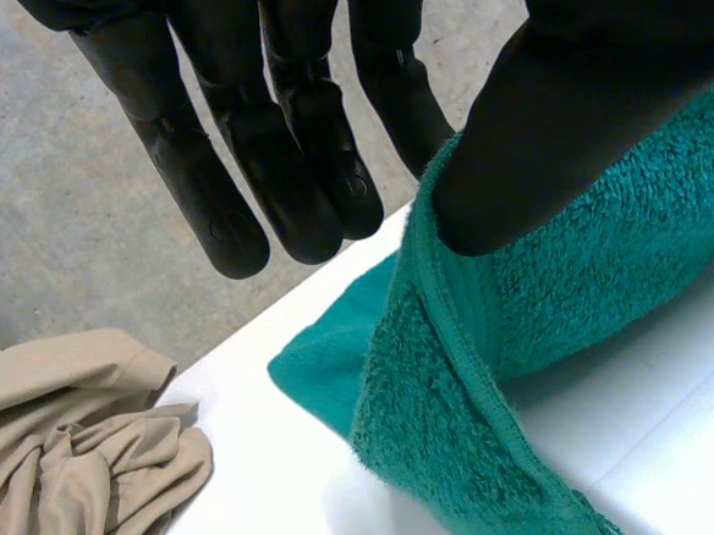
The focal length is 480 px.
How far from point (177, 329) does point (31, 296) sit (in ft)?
0.603

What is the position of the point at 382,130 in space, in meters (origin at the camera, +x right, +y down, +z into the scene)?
(0.036, -0.199, 0.696)

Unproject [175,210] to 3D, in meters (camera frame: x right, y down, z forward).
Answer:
(-0.244, -0.076, 0.648)

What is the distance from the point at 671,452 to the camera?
0.159 meters

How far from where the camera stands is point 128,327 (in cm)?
65.8

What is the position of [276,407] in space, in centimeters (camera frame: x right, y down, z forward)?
(-6.3, 11.1, 38.1)

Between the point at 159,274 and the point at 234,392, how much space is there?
10.43 inches

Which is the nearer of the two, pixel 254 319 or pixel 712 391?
pixel 712 391

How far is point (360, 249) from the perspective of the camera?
654 mm

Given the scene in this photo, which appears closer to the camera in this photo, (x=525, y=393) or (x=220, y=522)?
(x=525, y=393)

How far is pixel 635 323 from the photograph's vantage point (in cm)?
22.0

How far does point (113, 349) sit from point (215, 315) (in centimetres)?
26.1

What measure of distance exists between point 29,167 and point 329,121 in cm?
61.4

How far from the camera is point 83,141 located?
607mm

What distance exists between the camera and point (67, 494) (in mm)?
301

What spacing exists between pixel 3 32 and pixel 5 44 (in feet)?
0.043

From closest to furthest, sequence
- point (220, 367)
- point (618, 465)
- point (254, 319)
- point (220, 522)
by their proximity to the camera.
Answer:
point (618, 465), point (220, 522), point (220, 367), point (254, 319)

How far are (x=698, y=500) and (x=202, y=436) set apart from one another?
339 millimetres

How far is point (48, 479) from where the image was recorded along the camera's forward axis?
31.7 centimetres

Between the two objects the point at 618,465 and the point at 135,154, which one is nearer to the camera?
the point at 618,465

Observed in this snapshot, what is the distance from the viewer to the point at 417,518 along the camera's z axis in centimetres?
21.0

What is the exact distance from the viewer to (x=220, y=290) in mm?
681

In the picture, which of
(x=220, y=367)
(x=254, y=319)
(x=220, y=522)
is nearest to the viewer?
(x=220, y=522)
